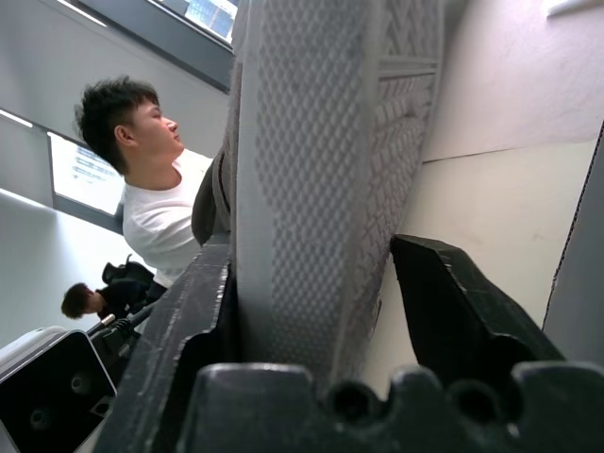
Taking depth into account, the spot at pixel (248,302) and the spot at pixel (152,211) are 905mm apart.
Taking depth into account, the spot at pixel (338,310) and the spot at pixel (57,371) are 131mm apart.
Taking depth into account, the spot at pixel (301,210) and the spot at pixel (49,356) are 134mm apart.
